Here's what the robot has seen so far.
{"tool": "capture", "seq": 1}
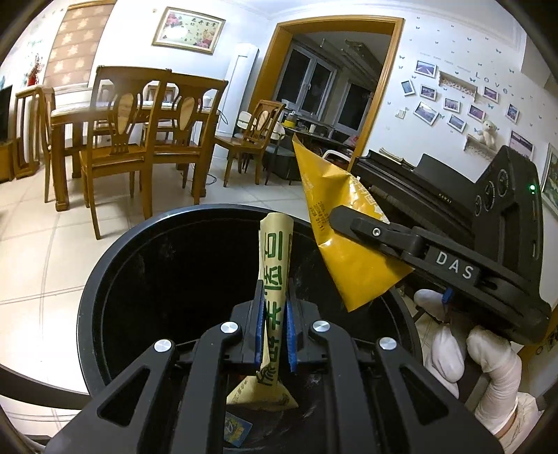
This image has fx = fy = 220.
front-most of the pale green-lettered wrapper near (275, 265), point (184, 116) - The pale green-lettered wrapper near (275, 265)
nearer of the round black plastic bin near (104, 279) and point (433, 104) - The round black plastic bin near (104, 279)
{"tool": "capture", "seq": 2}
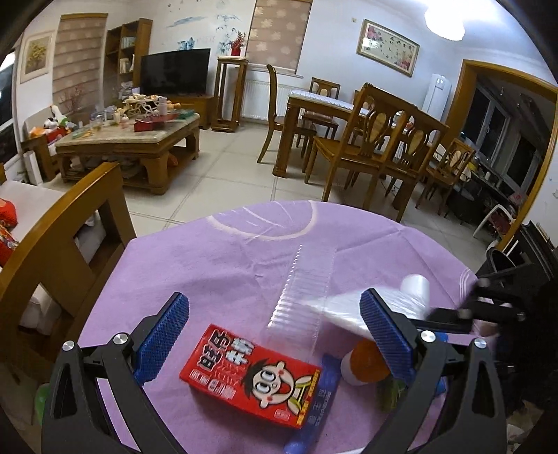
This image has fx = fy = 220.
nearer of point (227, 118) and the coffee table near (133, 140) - The coffee table near (133, 140)
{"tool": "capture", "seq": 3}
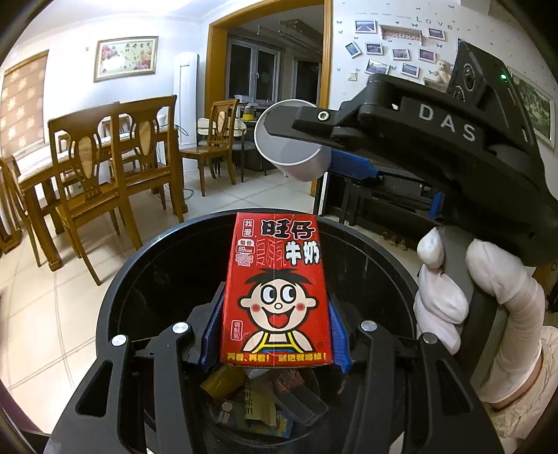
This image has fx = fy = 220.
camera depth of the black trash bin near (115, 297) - 5.3 inches
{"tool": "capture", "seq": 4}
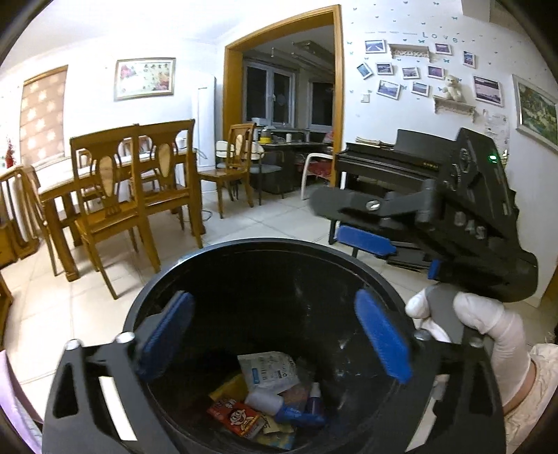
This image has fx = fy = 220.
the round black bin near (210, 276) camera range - 11.8 inches
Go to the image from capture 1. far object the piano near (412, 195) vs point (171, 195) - Point (171, 195)
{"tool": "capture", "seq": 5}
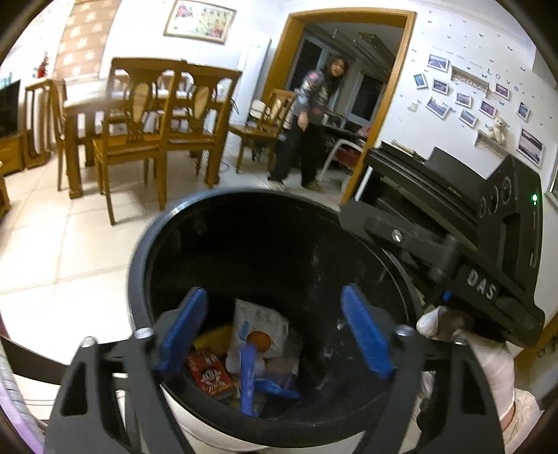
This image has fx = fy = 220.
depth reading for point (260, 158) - 120.2 inches
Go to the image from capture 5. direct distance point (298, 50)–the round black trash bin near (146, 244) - 176.0 inches
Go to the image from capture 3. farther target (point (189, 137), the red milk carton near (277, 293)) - Point (189, 137)
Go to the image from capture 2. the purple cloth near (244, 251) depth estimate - 8.9 inches
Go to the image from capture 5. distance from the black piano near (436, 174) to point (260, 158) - 96.0 inches
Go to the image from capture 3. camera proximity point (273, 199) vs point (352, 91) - Point (352, 91)
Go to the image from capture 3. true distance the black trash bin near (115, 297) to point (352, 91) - 87.1 inches
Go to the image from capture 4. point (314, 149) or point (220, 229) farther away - Point (314, 149)
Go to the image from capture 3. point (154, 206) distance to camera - 80.2 inches
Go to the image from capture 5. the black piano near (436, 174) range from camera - 43.7 inches
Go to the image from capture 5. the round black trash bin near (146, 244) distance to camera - 6.2 inches
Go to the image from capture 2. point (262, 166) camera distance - 83.2 inches
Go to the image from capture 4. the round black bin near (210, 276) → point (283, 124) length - 192.5 inches
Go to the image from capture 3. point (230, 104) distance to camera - 86.6 inches
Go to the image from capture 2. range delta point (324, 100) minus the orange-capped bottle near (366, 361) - 56.8 inches
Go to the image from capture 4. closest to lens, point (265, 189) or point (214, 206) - Point (214, 206)
